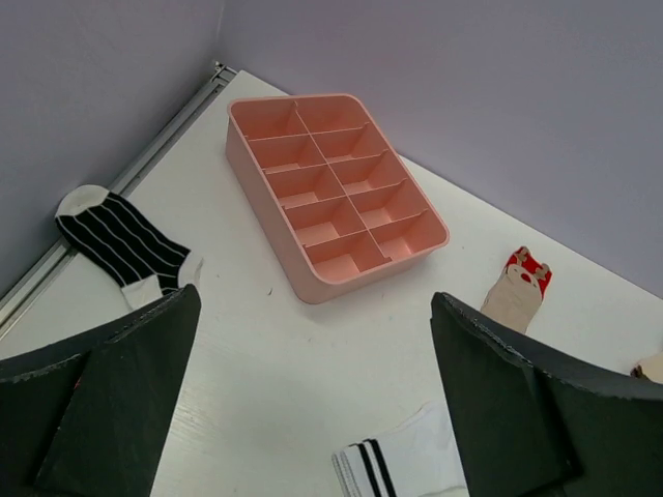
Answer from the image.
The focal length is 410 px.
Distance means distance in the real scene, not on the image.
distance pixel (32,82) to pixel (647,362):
38.1 in
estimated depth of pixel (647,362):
28.2 in
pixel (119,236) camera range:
19.0 in
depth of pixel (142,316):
4.4 in
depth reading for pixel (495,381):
3.6 in
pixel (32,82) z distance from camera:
13.8 in
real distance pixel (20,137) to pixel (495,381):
17.4 in
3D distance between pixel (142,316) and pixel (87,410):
1.3 in
